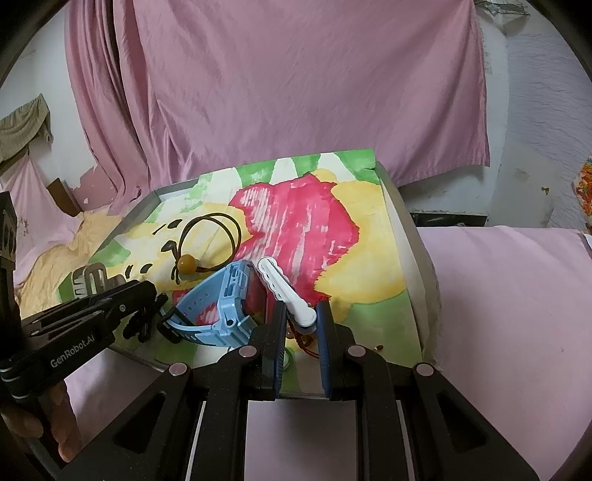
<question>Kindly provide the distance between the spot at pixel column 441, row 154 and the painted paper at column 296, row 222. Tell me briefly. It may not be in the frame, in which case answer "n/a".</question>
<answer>Around 87.8 cm, point to point.</answer>
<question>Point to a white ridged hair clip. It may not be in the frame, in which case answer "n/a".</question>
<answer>column 283, row 292</answer>
